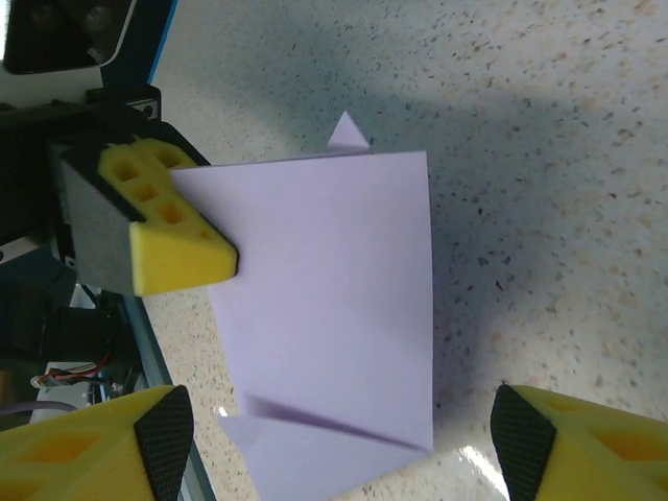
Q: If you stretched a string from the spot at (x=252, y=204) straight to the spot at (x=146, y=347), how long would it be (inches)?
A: 13.3 inches
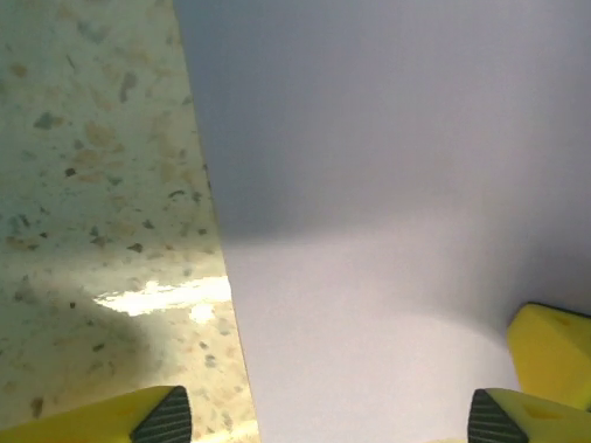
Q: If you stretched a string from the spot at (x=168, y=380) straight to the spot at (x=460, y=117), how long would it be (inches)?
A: 3.7 inches
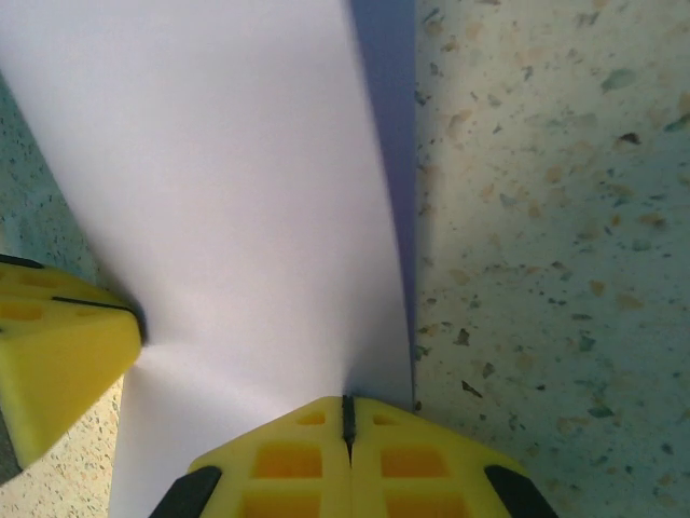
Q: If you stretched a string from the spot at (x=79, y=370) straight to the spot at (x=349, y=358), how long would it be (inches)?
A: 2.8 inches
